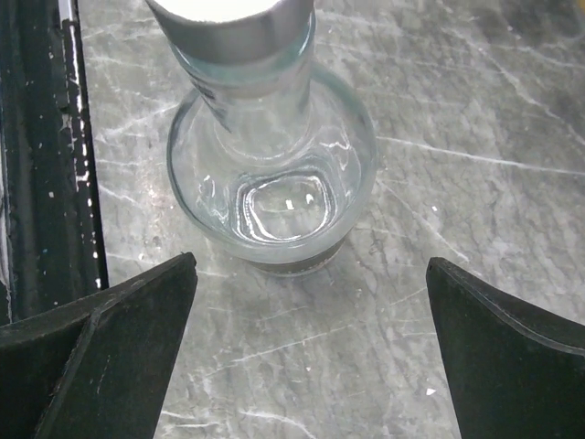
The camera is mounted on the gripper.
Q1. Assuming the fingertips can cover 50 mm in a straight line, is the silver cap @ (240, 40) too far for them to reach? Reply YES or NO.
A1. YES.

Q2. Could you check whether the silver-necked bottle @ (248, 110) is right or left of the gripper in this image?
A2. Left.

